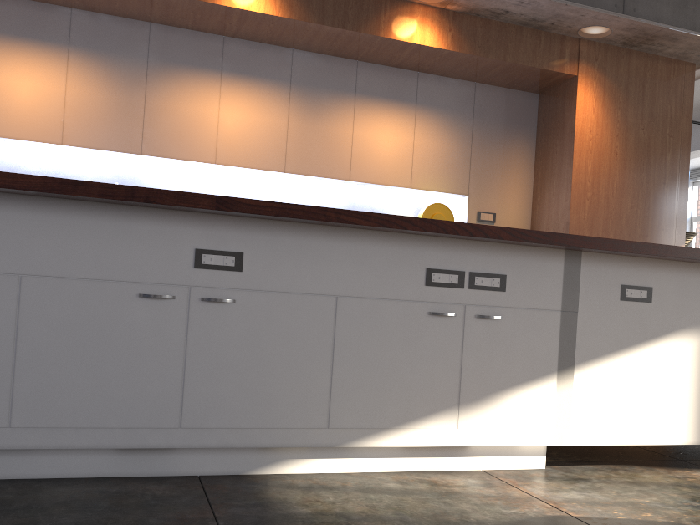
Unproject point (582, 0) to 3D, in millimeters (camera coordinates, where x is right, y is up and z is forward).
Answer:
(1551, 1750, 4935)

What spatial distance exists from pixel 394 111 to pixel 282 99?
0.85 metres

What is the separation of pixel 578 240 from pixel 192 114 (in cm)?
320

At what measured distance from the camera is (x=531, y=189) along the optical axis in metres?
5.96

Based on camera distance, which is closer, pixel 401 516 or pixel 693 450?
pixel 401 516

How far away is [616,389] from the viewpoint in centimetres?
304

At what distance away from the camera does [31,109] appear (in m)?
4.93

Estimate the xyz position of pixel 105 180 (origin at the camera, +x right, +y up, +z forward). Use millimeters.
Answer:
(-1678, 564, 5265)

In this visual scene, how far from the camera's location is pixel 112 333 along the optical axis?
8.14 feet

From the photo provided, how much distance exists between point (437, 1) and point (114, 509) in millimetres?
4031

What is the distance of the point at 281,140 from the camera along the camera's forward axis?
17.7 ft

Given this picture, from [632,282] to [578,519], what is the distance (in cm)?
120

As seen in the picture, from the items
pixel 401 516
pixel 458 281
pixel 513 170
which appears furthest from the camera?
pixel 513 170

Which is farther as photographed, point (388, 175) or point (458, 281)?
point (388, 175)

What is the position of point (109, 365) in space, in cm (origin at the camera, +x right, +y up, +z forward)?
(-79, -34, 247)

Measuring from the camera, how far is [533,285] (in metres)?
2.94

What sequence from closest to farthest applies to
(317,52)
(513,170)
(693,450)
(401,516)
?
(401,516)
(693,450)
(317,52)
(513,170)

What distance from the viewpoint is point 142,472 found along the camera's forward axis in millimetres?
2547

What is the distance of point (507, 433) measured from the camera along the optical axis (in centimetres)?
288

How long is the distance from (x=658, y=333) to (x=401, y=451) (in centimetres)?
124

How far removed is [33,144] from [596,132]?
3939mm

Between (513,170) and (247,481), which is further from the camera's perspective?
(513,170)

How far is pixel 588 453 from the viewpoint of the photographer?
11.1ft
